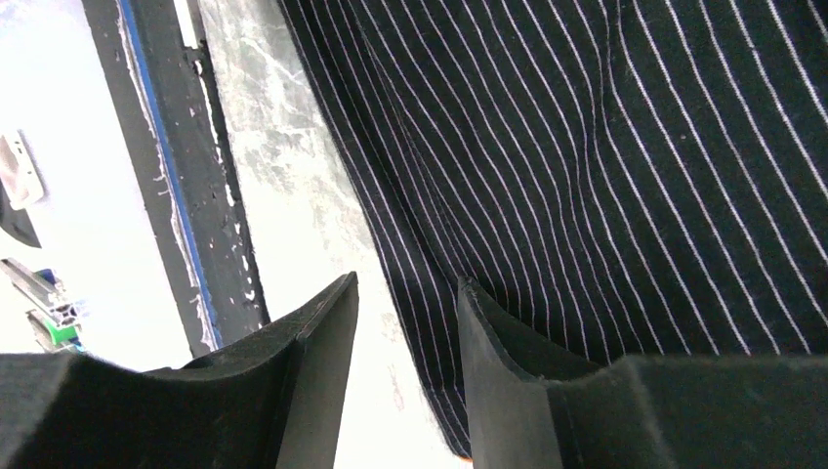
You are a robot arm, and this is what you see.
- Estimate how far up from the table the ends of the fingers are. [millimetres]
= 18
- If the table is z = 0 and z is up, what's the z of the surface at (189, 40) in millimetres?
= 0
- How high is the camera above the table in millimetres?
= 120
